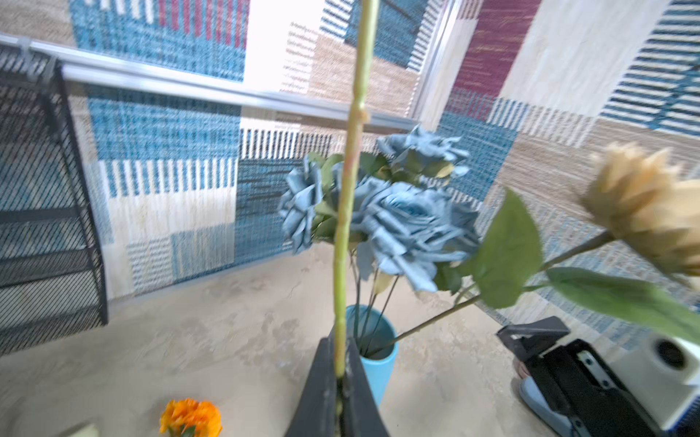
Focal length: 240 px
Which side should I shove the orange bloom from, left or right, so it slides out of the frame across the closer side edge? Answer: Right
Suppose the orange bloom was accidentally set down in the blue vase's spot. To return it, should it go right or left in this view? Answer: Left
